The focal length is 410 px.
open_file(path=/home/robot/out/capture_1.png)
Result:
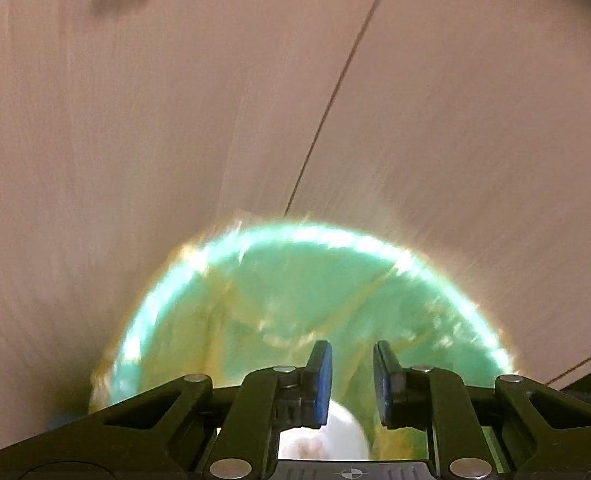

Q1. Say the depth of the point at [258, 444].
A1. 6.8cm

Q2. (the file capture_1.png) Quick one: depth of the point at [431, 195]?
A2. 31.2cm

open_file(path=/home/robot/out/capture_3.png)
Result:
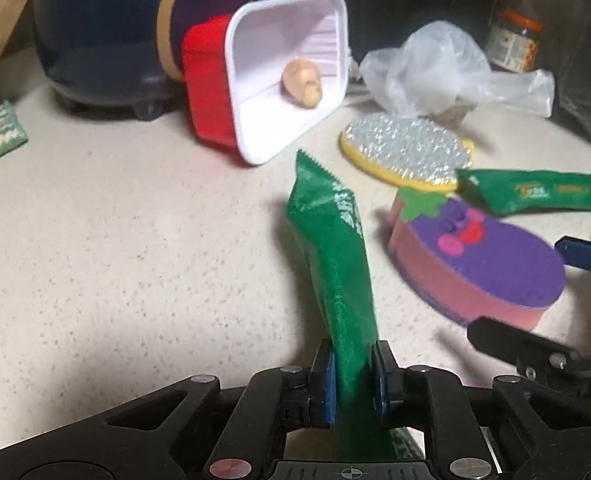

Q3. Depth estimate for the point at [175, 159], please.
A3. 29.6cm

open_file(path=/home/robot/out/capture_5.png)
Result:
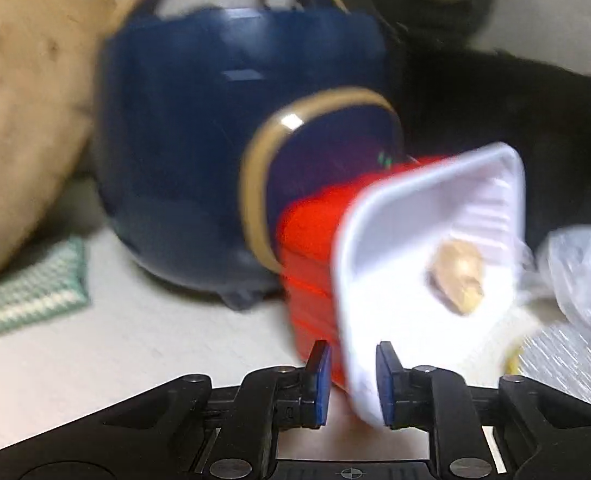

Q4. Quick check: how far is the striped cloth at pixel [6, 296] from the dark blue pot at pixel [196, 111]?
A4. 21.9cm

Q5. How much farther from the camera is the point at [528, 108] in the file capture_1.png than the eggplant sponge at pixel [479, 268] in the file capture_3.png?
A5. 4.5cm

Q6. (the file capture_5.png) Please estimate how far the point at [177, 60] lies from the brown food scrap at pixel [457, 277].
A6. 21.1cm

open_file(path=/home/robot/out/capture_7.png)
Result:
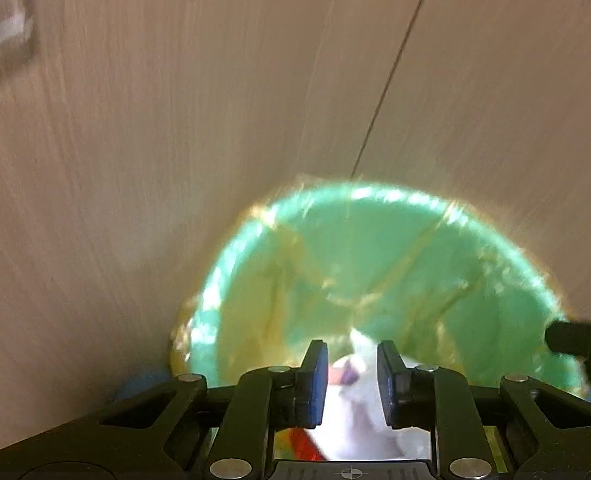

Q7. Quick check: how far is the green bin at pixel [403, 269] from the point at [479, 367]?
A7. 13.2cm

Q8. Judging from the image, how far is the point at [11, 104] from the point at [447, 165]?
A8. 33.5cm

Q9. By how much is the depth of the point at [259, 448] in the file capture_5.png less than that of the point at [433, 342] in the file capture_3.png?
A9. 12.7cm

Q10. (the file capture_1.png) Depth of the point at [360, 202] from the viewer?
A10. 34.4cm

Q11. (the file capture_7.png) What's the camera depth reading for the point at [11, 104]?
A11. 11.7cm

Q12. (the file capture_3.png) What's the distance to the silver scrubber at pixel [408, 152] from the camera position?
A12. 30.5cm

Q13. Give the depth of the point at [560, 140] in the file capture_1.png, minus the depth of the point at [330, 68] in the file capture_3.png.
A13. -13.6cm

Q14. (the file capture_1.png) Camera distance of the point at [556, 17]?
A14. 18.6cm

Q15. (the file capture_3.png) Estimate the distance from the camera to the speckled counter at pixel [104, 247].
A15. 22.5cm

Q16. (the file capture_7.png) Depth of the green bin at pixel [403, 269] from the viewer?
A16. 40.0cm

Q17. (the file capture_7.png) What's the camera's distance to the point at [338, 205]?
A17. 35.6cm

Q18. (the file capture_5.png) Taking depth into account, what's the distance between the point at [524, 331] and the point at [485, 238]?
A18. 7.2cm

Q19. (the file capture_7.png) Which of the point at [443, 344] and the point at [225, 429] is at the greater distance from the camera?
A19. the point at [443, 344]

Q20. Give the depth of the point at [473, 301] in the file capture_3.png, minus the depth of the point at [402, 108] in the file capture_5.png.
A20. -16.3cm

